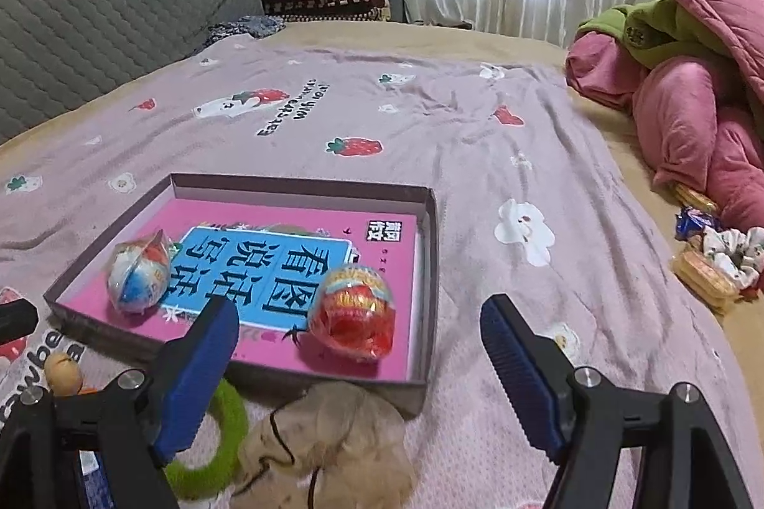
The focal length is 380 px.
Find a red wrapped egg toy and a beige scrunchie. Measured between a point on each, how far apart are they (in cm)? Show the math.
Red wrapped egg toy: pixel (356, 310), depth ~ 21.5 cm
Beige scrunchie: pixel (329, 460), depth ~ 14.3 cm
Gap in the image plane ~ 5.5 cm
Depth gap = 21.5 - 14.3 = 7.2 cm
Total distance = sqrt(gap in the image plane**2 + depth gap**2) = sqrt(5.5**2 + 7.2**2) = 9.1 cm
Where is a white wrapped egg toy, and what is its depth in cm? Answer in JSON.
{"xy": [140, 275], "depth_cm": 24.3}
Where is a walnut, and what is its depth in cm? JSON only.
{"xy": [63, 374], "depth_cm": 18.4}
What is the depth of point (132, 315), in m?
0.257
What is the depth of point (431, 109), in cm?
65.0
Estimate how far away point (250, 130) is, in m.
0.573
